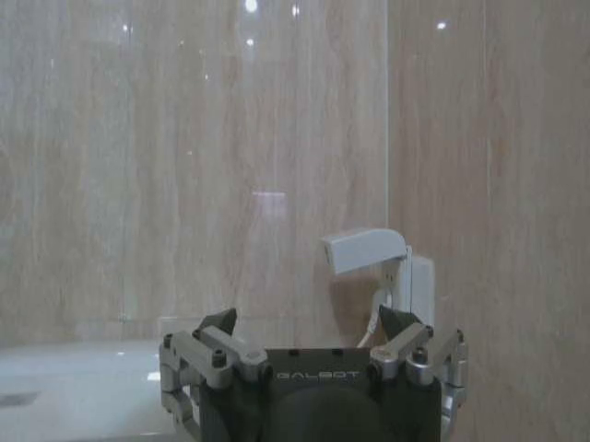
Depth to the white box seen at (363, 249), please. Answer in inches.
16 in.
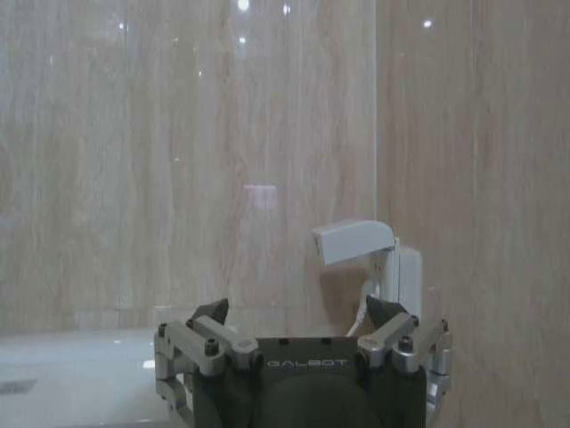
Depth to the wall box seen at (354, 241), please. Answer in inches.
16 in.
